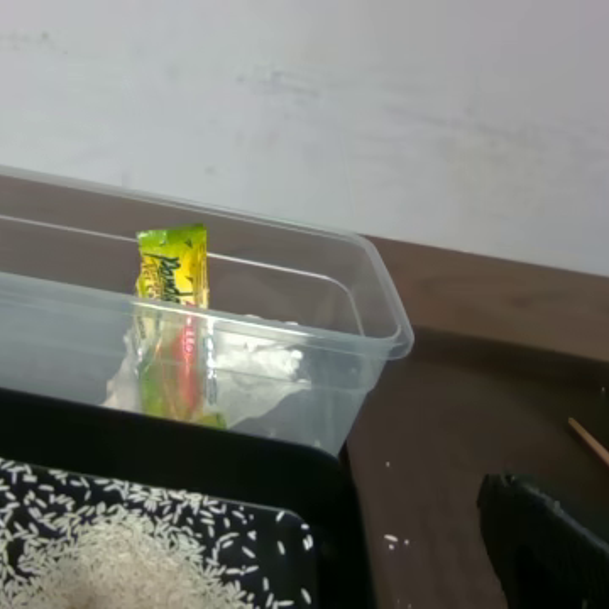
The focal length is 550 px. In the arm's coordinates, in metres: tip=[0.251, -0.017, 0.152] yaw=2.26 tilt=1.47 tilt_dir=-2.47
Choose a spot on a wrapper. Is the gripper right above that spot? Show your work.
Wrapper: at (171, 320)
Going straight down, the gripper lands: below the picture
Error right in the picture ≈ -0.014 m
Error up in the picture ≈ 0.144 m
Picture right, in the arm's axes = (cos(yaw), sin(yaw)) = (cos(2.26), sin(2.26)) = (-0.636, 0.772)
Picture up, in the arm's axes = (-sin(yaw), cos(yaw)) = (-0.772, -0.636)
Move = error right · picture right + error up · picture up = -0.014 · (-0.636, 0.772) + 0.144 · (-0.772, -0.636) = (-0.102, -0.102) m
Target = tip + move = (0.251, -0.017) + (-0.102, -0.102) = (0.149, -0.119) m
Distance to move = √((-0.102)² + (-0.102)²) = 0.144 m
Lined up (within 0.02 m)? 0.144 ≥ 0.02, so no
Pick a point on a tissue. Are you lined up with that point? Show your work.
Tissue: at (261, 354)
Going straight down, the gripper lands: below the picture
Error right in the picture ≈ 0.030 m
Error up in the picture ≈ 0.141 m
Picture right, in the arm's axes = (cos(yaw), sin(yaw)) = (cos(2.26), sin(2.26)) = (-0.636, 0.772)
Picture up, in the arm's axes = (-sin(yaw), cos(yaw)) = (-0.772, -0.636)
Move = error right · picture right + error up · picture up = 0.030 · (-0.636, 0.772) + 0.141 · (-0.772, -0.636) = (-0.128, -0.067) m
Target = tip + move = (0.251, -0.017) + (-0.128, -0.067) = (0.123, -0.084) m
Distance to move = √((-0.128)² + (-0.067)²) = 0.144 m
Lined up (within 0.02 m)? 0.144 ≥ 0.02, so no
